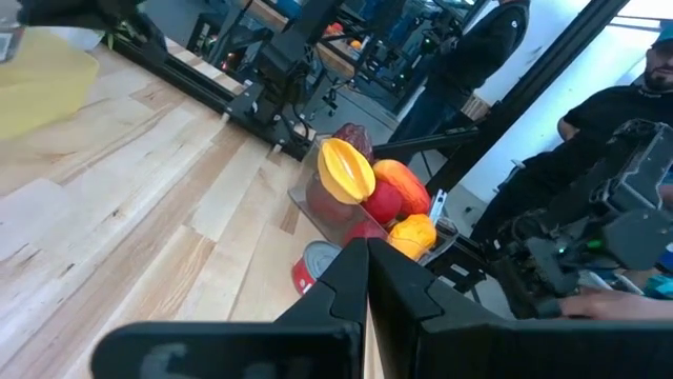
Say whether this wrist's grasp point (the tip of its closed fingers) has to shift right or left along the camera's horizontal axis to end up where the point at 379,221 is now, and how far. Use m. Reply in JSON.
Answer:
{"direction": "right", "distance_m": 0.051}

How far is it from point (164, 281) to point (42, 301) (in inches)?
3.52

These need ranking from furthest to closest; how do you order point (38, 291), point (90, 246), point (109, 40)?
1. point (109, 40)
2. point (90, 246)
3. point (38, 291)

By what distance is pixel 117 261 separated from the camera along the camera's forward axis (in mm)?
311

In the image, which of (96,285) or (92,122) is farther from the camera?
(92,122)

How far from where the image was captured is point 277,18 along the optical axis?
174.6 cm

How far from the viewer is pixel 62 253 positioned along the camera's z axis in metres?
0.289

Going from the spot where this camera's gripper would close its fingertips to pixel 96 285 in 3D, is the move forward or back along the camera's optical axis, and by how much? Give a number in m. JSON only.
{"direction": "forward", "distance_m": 0.175}

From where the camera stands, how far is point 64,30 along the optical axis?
46.6 cm

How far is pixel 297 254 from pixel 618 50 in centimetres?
412.7

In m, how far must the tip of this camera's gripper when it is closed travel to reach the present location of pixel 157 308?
0.269

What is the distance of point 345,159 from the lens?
0.485m

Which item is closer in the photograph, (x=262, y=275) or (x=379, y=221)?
(x=262, y=275)

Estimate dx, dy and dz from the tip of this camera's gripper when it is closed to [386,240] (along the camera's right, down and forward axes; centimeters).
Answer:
(5.8, 4.9, 37.5)

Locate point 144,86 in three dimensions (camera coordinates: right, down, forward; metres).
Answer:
(-0.317, -0.173, 0.553)

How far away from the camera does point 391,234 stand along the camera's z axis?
0.482 m

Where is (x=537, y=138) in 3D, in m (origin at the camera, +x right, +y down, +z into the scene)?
(2.034, -0.555, 3.452)

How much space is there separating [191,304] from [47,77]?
0.273 m

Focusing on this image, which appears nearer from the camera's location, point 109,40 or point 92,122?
point 92,122

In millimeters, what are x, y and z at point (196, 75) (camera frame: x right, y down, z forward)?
(-273, -225, 648)

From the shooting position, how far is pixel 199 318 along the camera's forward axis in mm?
315

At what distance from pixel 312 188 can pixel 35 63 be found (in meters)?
0.379

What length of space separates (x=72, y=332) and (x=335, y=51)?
1.831 meters

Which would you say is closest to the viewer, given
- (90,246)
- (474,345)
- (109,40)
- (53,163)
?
(474,345)

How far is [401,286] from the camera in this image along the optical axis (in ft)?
0.237

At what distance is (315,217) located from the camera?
53.8cm

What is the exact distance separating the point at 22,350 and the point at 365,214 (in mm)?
372
